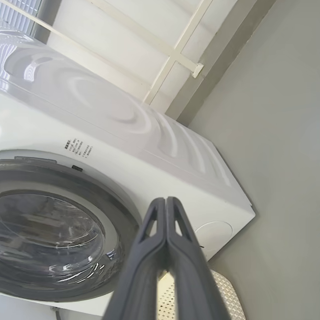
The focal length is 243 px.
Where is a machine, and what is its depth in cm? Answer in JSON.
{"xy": [50, 116], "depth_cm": 40.0}
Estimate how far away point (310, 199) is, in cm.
49.6
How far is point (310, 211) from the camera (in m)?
0.486
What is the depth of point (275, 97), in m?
0.731
